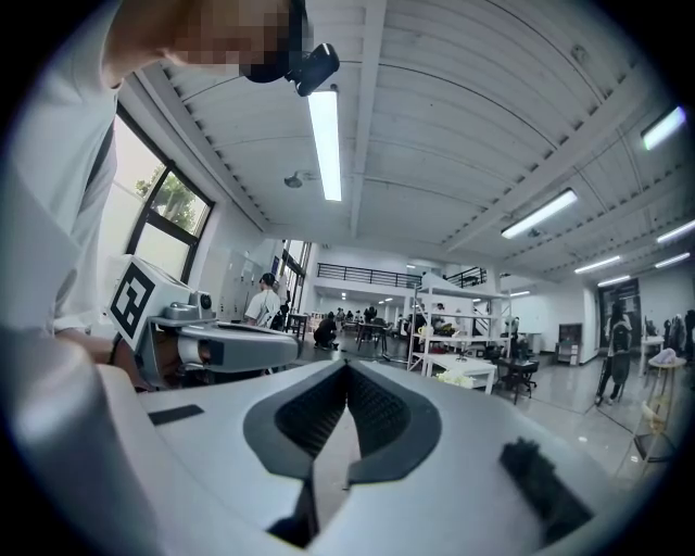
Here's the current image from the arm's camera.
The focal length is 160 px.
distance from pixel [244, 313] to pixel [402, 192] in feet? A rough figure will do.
10 feet
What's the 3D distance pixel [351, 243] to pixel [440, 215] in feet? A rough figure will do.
6 feet
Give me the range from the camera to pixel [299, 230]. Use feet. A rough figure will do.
11 feet
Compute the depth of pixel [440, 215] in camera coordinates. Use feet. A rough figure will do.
8 feet
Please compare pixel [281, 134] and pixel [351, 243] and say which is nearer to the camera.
Pixel [281, 134]
